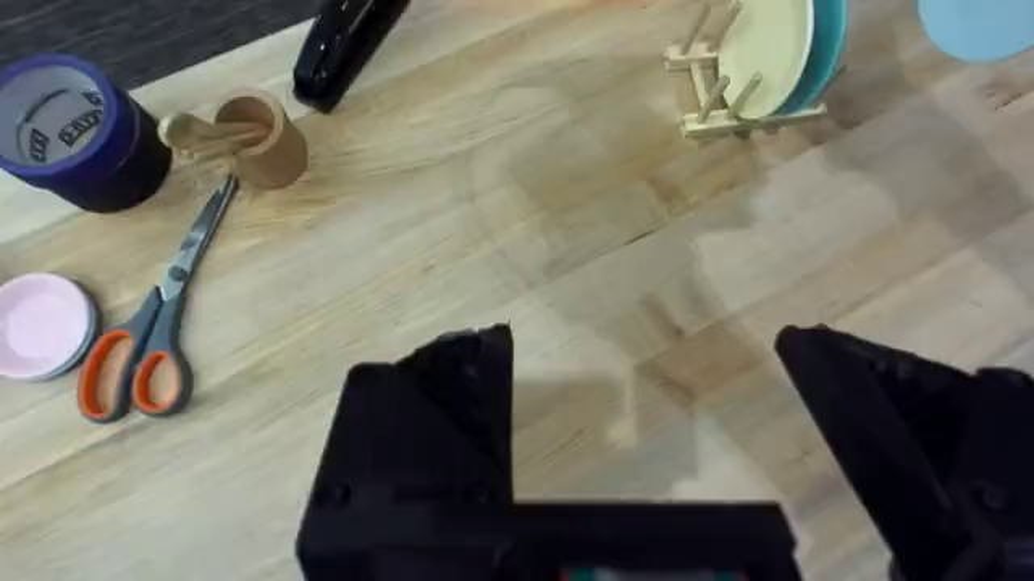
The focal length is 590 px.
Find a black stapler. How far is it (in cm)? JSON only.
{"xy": [349, 39], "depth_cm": 49.4}
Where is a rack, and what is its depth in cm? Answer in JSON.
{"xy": [710, 89], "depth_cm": 52.0}
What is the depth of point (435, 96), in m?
0.516
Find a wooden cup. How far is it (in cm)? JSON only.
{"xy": [259, 146], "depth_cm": 43.5}
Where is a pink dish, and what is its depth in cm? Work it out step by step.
Position in the image: (39, 323)
Edge pixels: (50, 273), (50, 378)
Apparent size = 378 − 273 = 105 px
Actual size ≈ 8.0 cm
Distance from the camera = focal length × actual size / apparent size = 590 × 8.0 / 105 = 45.0 cm
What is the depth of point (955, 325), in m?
0.480
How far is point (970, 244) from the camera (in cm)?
49.9
